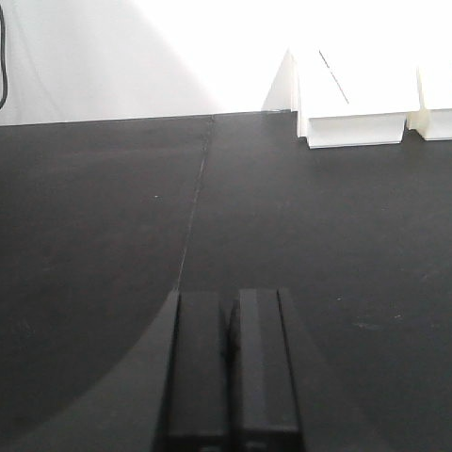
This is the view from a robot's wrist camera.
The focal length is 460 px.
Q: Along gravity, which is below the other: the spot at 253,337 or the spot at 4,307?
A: The spot at 4,307
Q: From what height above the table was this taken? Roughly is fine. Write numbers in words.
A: Ten inches
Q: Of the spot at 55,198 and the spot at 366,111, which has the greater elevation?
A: The spot at 366,111
